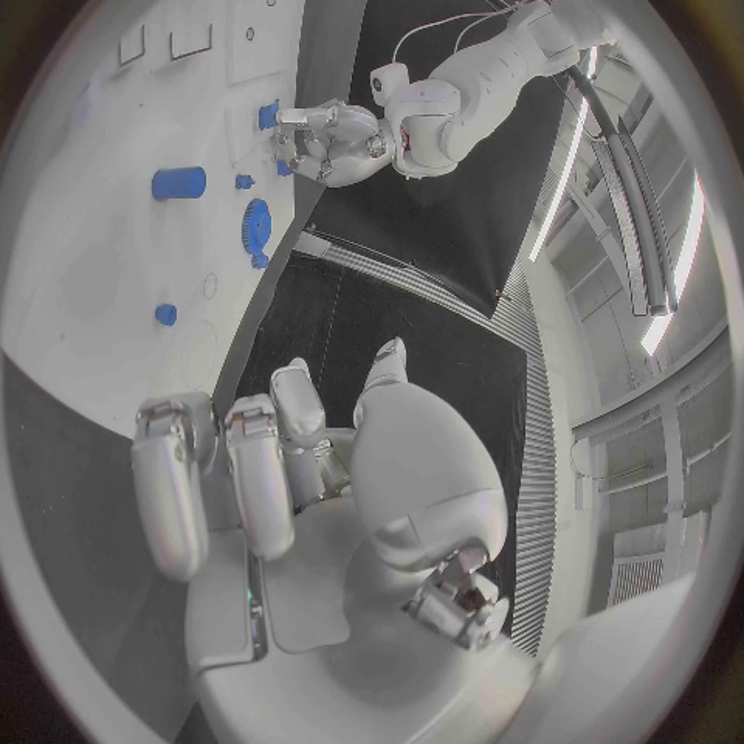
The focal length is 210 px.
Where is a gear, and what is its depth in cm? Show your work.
Pixel: (256, 227)
Edges: (257, 199), (257, 268)
Size in pixels = 268 - 199 = 69 px
Real size ~ 8.1 cm
Depth = focal length * real size / size in pixels = 210 * 8.1 / 69 = 24.7 cm
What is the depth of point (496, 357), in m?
1.03
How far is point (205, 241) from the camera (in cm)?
15.6
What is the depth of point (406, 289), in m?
1.04
